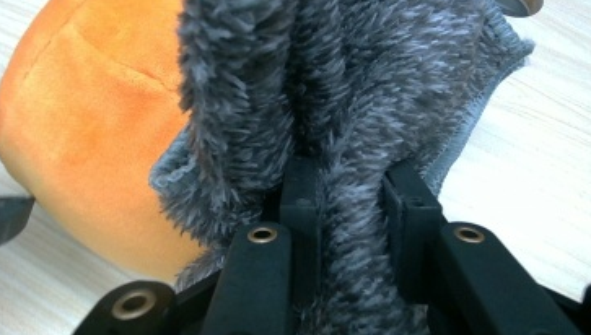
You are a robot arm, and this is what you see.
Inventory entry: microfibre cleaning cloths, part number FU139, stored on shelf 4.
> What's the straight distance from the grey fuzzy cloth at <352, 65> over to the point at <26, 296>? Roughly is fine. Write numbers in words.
seven inches
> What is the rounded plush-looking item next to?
A fuzzy grey cloth
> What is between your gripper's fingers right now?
A fuzzy grey cloth is held between the gripper's fingers.
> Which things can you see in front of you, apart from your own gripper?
A fuzzy grey cloth, an orange plush-looking item and a pale wood-grain surface
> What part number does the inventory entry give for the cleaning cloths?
FU139
